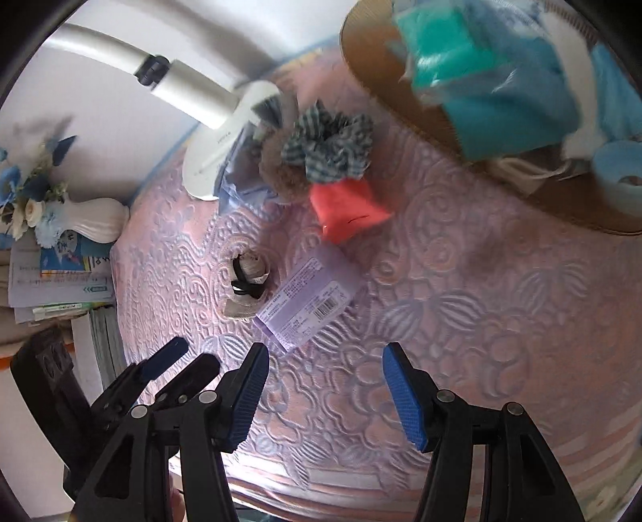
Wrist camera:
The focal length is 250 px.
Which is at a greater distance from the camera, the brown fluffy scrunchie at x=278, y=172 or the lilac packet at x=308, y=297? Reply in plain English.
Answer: As for the brown fluffy scrunchie at x=278, y=172 and the lilac packet at x=308, y=297, the farther away is the lilac packet.
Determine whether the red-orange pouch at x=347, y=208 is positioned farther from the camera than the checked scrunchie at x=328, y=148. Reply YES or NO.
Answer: YES
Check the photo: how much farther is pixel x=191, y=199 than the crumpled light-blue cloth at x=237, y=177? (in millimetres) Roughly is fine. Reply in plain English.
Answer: The front-to-back separation from the crumpled light-blue cloth at x=237, y=177 back to pixel x=191, y=199 is 88 mm.
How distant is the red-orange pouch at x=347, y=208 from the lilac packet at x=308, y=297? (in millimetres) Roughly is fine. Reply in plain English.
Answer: Measured point to point, the lilac packet at x=308, y=297 and the red-orange pouch at x=347, y=208 are 64 mm apart.
